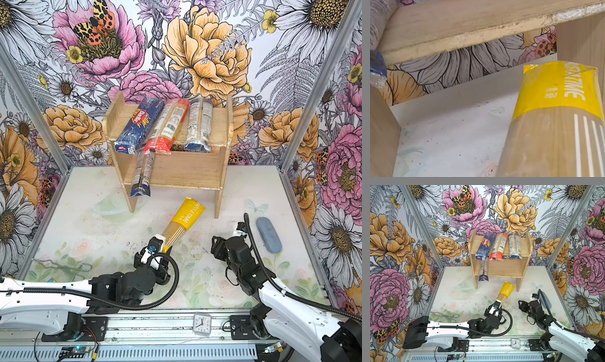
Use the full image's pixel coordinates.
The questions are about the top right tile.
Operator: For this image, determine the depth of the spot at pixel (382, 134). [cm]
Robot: 47.1
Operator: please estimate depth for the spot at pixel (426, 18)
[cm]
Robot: 36.7
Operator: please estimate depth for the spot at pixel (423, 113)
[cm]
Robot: 59.3
